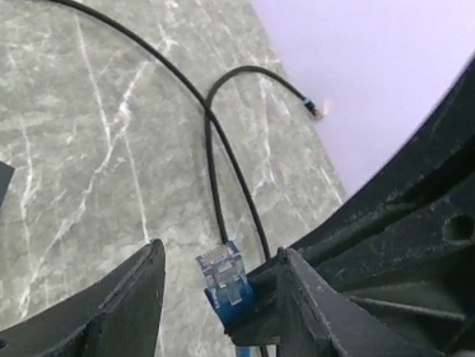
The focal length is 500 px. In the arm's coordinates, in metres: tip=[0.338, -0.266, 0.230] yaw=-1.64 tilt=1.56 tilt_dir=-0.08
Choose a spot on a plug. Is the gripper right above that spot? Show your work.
Plug: pixel (226, 282)
Going straight down, the gripper lands at: (219, 256)
Offset right in the image ≈ 0.004 m
Offset up in the image ≈ -0.007 m
Image right, in the arm's axes = (cos(yaw), sin(yaw)) = (cos(-1.64), sin(-1.64)) = (-0.069, -0.998)
Image up, in the arm's axes = (-sin(yaw), cos(yaw)) = (0.998, -0.069)
Move = offset right · image right + offset up · image up = 0.004 · (-0.069, -0.998) + (-0.007) · (0.998, -0.069) = (-0.007, -0.004) m
New position = tip + move = (0.338, -0.266) + (-0.007, -0.004) = (0.331, -0.270) m
Distance to move = √((-0.007)² + (-0.004)²) = 0.008 m
Lined up (within 0.02 m)? 0.008 < 0.02, so yes
